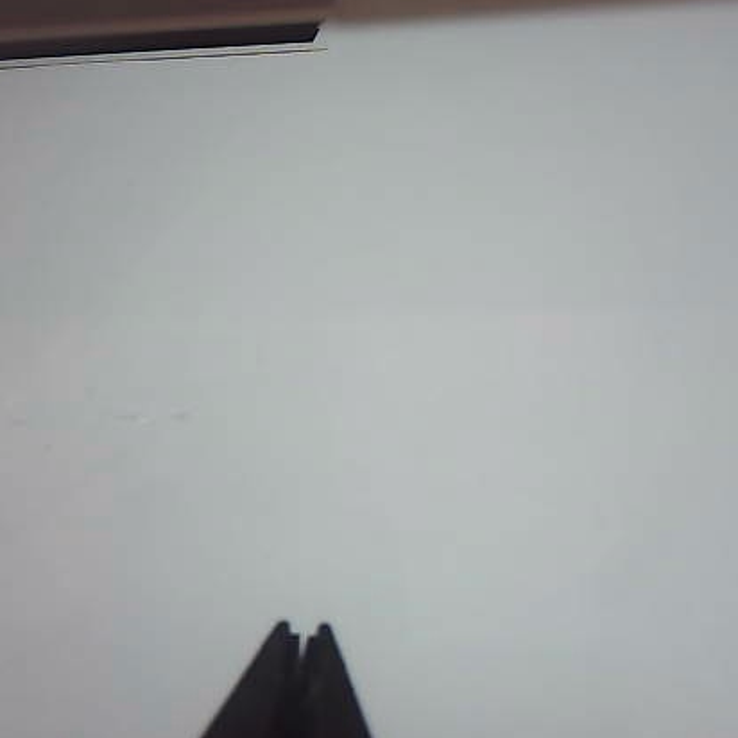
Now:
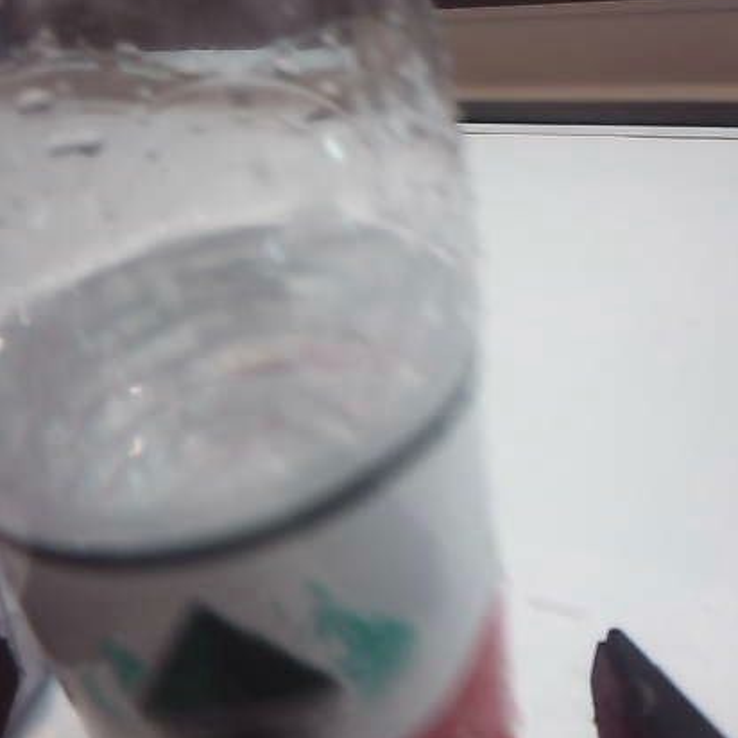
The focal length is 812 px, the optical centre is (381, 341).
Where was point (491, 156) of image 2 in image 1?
[33, 84]
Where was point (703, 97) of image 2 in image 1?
[210, 24]
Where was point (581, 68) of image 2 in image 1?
[118, 5]
